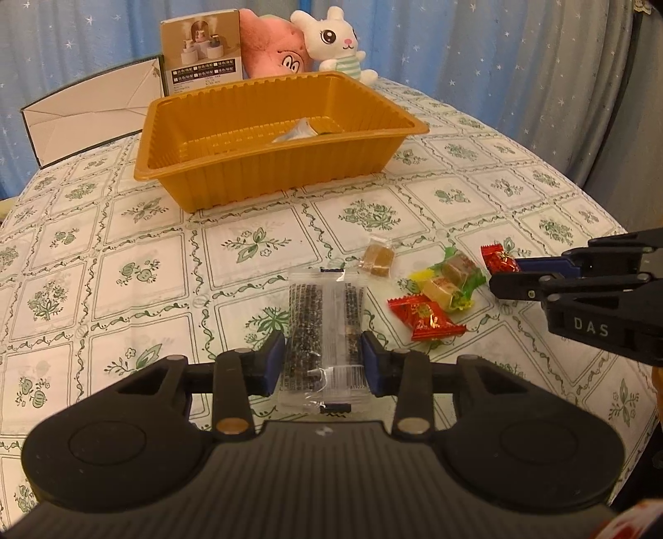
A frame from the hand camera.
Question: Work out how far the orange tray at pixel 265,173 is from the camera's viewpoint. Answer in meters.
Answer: 0.259 m

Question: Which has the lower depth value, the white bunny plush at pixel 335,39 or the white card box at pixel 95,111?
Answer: the white card box

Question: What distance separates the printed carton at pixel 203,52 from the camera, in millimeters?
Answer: 396 mm

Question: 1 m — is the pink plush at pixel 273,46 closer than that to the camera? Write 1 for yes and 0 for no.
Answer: 1

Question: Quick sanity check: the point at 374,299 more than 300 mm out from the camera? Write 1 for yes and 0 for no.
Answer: 0

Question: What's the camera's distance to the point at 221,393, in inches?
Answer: 2.9 in

